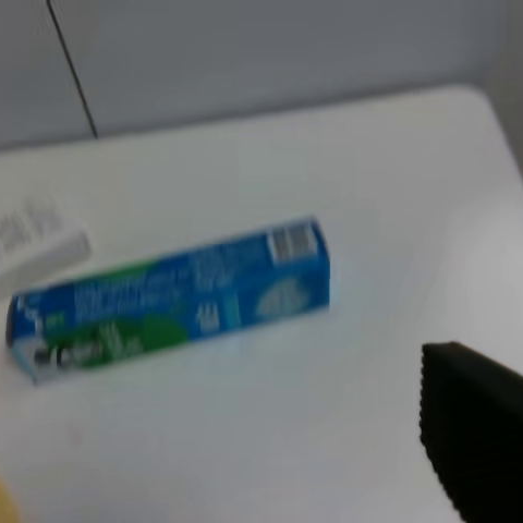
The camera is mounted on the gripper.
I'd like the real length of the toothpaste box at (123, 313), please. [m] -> Maybe 0.226m.
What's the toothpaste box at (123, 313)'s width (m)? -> 0.066m wide.
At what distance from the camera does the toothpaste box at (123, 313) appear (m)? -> Roughly 0.450m.
